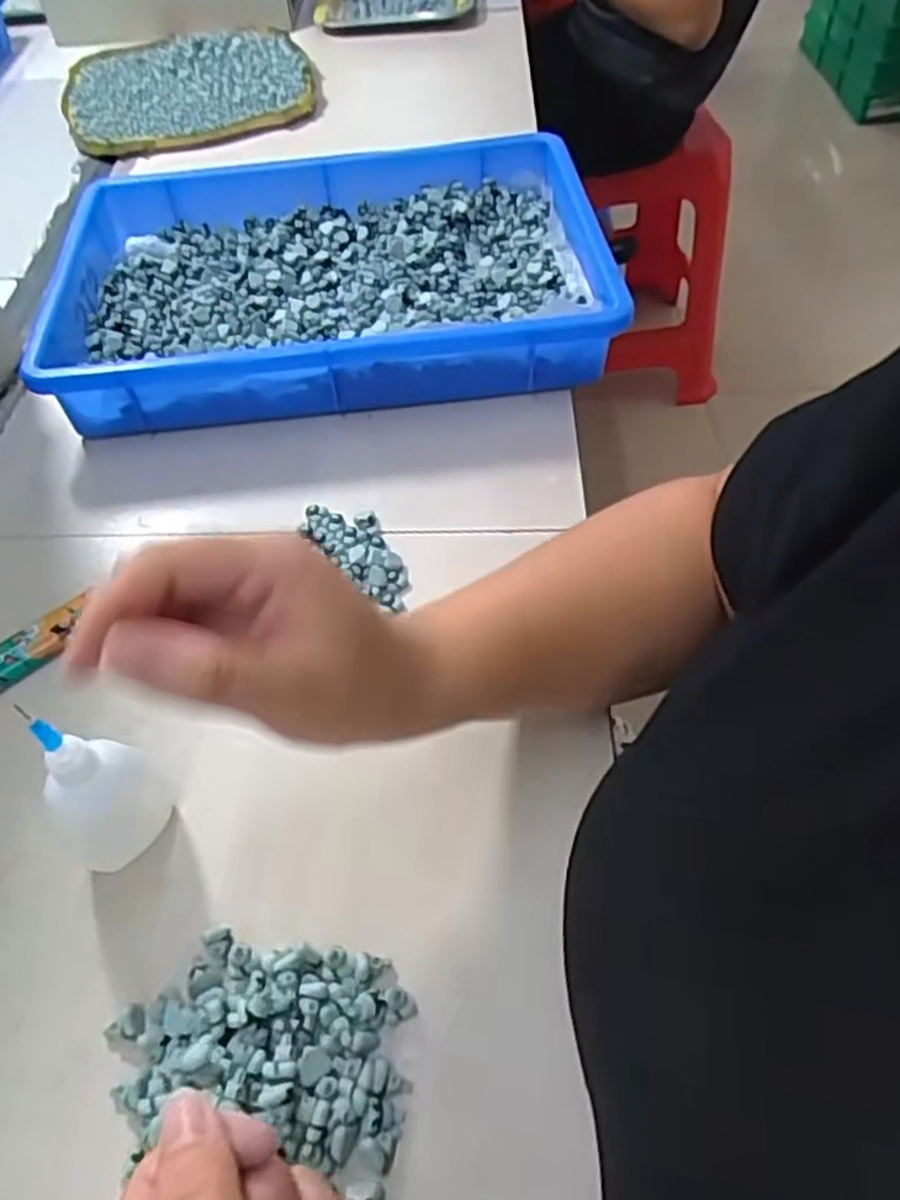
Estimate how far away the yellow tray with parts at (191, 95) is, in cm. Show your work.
Edge pixels: (62, 114), (314, 69)
Physical size ≈ 27.2 cm
Apparent size = √((314 − 62)² + (114 − 69)²) = 256 px
Focal length ≈ 820 px
Depth = focal length × physical size / apparent size = 820 × 27.2 / 256 = 87.1 cm
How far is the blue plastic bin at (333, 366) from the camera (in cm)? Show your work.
Edge pixels: (19, 367), (633, 303)
Physical size ≈ 43.3 cm
Apparent size = √((633 − 19)² + (367 − 303)²) = 617 px
Depth = focal length × physical size / apparent size = 820 × 43.3 / 617 = 57.5 cm
